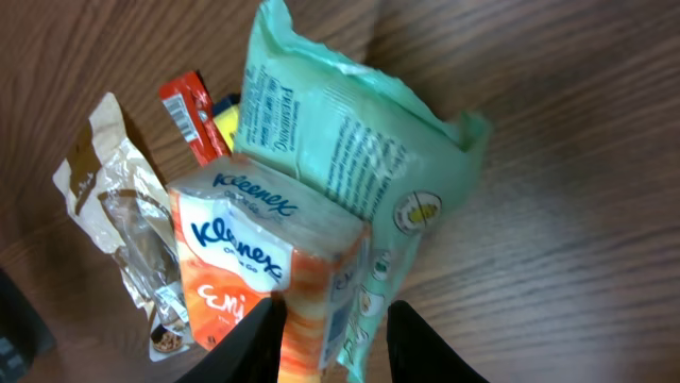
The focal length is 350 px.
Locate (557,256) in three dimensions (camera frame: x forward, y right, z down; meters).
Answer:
(0.188, 0.121, 0.037)

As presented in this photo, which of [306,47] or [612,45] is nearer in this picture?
[306,47]

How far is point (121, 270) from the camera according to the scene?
0.347 meters

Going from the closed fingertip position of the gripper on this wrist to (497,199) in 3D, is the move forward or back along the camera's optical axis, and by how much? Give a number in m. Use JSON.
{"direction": "forward", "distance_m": 0.094}

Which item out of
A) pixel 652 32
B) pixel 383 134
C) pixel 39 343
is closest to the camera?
pixel 383 134

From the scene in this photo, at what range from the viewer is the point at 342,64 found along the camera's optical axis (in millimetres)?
86

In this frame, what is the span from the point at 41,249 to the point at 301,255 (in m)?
0.512

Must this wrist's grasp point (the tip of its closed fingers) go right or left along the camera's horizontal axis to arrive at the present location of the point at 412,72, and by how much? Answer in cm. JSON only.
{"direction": "right", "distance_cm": 4.0}

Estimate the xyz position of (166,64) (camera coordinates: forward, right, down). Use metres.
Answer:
(0.243, -0.121, -0.089)

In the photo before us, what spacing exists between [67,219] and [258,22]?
405 mm

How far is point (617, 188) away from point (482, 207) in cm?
6.2

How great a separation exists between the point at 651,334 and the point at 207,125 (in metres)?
0.292

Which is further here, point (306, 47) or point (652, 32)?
point (652, 32)

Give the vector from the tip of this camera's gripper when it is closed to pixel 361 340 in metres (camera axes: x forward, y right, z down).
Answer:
(0.022, 0.009, 0.016)

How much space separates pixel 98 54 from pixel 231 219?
0.863 ft

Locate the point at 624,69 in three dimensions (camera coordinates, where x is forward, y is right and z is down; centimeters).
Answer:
(14.7, 12.4, -5.2)

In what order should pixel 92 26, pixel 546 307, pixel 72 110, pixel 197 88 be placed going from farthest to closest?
1. pixel 72 110
2. pixel 92 26
3. pixel 197 88
4. pixel 546 307

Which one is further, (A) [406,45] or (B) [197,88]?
(B) [197,88]

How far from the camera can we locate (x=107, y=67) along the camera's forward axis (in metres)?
0.266

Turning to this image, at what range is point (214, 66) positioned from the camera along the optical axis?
0.747 ft

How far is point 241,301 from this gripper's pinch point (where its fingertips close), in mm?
30

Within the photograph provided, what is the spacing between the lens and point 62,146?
33.1cm

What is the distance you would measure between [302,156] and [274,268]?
0.031m

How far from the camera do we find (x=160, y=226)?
29.2cm

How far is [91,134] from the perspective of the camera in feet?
0.966

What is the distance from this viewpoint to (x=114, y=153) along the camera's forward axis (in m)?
0.276

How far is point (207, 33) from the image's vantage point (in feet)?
0.723
